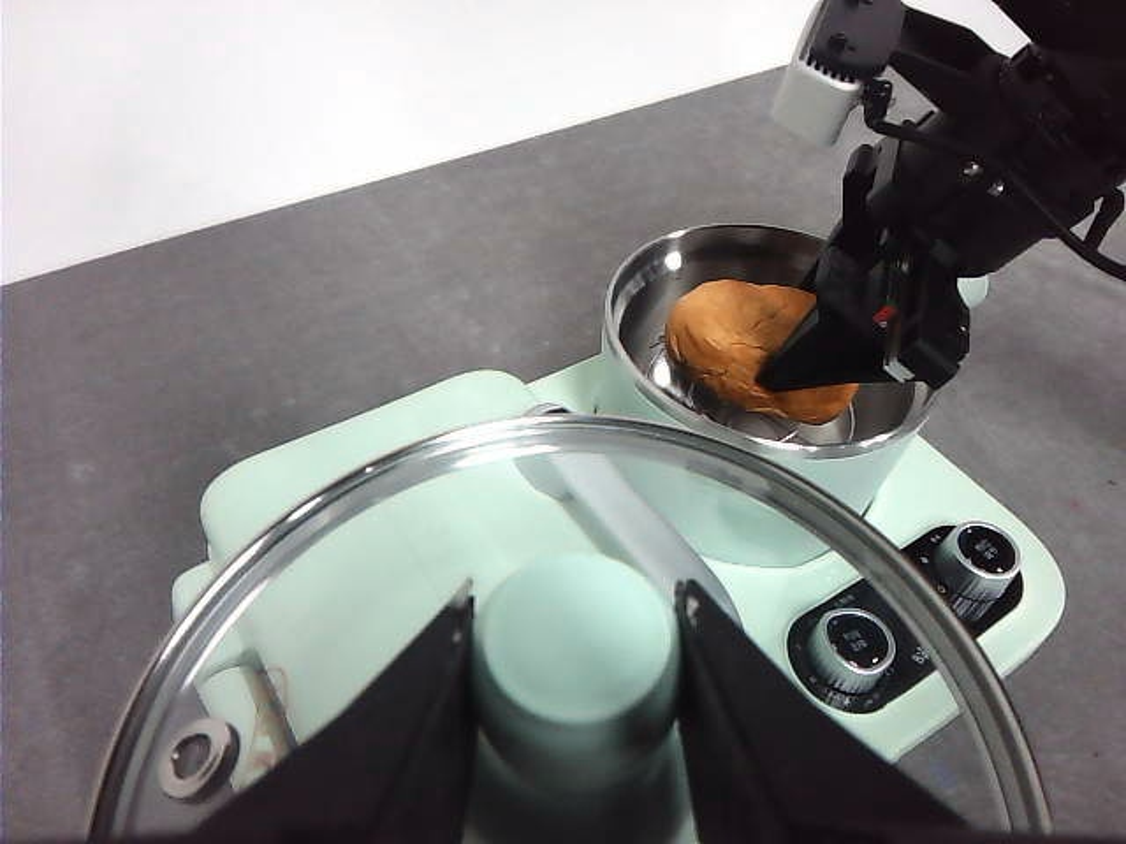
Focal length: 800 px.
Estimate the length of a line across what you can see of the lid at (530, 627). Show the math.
True size ≈ 14.7 cm
Edge pixels: (175, 627), (965, 627)
Size in pixels = 965 - 175 = 790 px
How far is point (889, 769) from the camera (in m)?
0.074
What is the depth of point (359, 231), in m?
0.632
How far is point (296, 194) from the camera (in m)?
0.648
